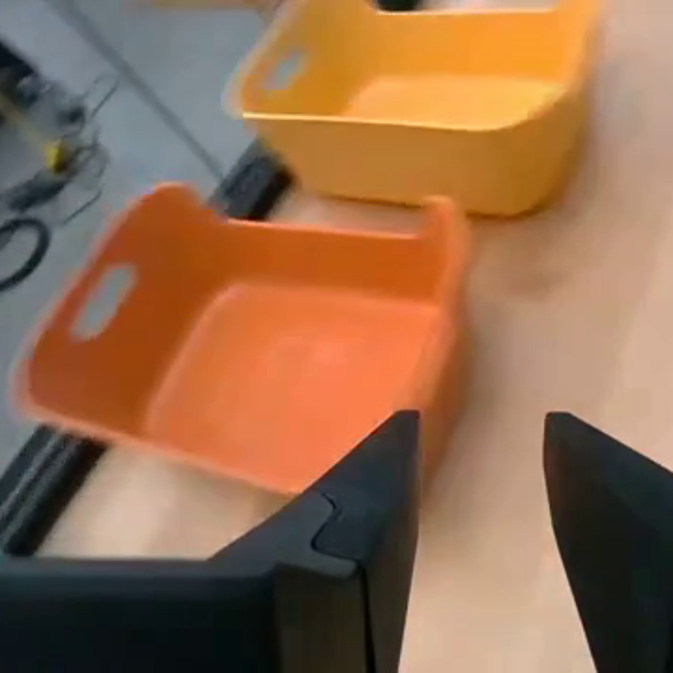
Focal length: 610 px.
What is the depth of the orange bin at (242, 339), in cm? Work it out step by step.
Actual size ~ 14.0 cm
Opposite edges: (236, 476), (249, 221)
Size in pixels = sqrt((249 - 236)**2 + (476 - 221)**2) = 255 px
Depth = focal length * actual size / size in pixels = 610 * 14.0 / 255 = 33.5 cm
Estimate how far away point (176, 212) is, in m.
0.339
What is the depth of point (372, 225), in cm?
38.5
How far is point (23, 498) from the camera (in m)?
0.327
